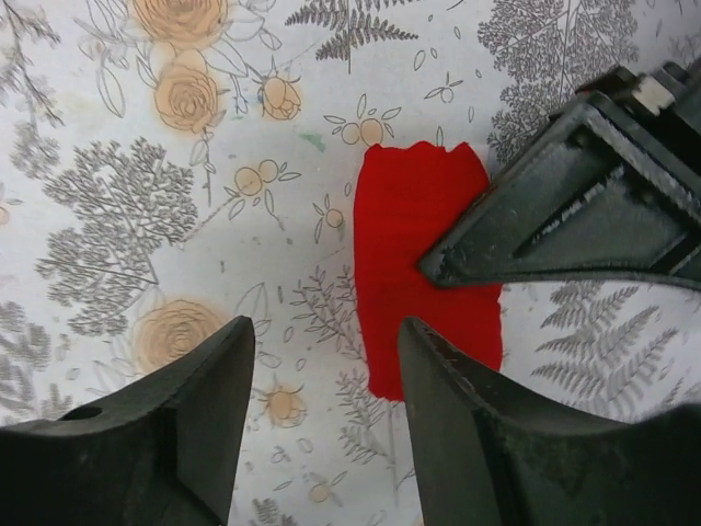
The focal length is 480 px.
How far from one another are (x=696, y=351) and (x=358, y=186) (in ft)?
0.725

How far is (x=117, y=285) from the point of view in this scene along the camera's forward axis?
19.7 centimetres

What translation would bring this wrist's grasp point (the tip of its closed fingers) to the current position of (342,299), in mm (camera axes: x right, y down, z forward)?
(4, -3, 73)

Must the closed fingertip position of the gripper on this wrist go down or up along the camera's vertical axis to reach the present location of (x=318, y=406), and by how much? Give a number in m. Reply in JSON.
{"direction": "down", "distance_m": 0.048}

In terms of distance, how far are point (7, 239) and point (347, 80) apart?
0.523 ft

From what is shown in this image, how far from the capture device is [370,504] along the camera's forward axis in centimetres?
23.3

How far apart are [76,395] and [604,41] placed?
0.304 m

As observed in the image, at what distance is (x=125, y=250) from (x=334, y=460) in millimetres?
137

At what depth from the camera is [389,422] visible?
0.233m

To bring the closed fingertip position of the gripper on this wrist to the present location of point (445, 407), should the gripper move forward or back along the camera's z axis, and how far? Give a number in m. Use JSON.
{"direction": "back", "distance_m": 0.056}

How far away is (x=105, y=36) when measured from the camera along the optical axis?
189mm

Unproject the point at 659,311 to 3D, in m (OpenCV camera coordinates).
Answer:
(0.171, 0.027, 0.269)

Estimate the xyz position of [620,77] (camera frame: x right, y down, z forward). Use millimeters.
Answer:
(87, -60, 156)

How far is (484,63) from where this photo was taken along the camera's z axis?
23.1 cm

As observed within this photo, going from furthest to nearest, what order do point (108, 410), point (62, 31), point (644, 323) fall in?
point (644, 323) > point (62, 31) > point (108, 410)

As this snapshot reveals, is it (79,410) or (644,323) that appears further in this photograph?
(644,323)

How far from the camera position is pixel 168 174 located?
0.652 ft

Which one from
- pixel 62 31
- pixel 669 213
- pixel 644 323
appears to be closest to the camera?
pixel 669 213

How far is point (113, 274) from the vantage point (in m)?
0.196

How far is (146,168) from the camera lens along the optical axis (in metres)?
0.196

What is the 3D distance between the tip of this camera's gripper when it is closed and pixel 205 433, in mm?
62

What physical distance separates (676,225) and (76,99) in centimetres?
23.1

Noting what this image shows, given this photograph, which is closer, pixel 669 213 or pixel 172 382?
pixel 172 382

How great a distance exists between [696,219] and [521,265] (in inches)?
2.18

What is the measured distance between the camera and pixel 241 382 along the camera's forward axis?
13.0cm

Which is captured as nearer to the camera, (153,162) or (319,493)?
(153,162)

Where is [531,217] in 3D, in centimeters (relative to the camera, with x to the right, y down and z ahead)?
(6.6, -1.7, 17.8)
